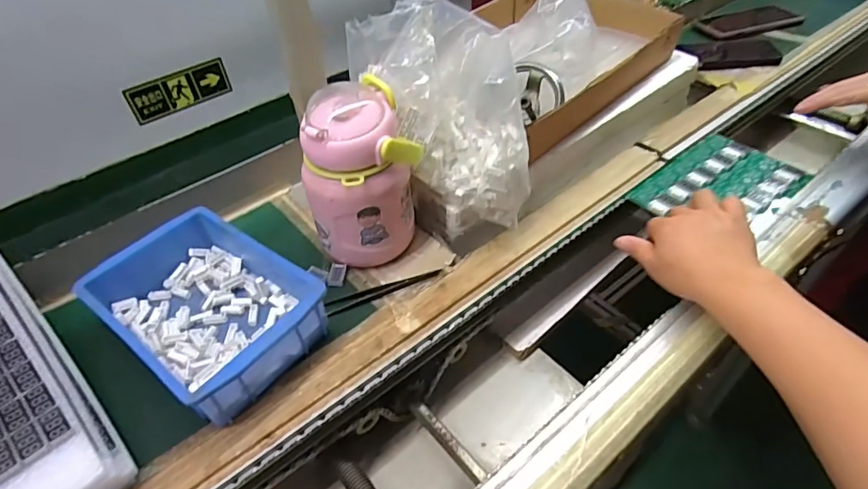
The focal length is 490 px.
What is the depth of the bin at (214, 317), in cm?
44.0
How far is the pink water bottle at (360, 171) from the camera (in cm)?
47.0
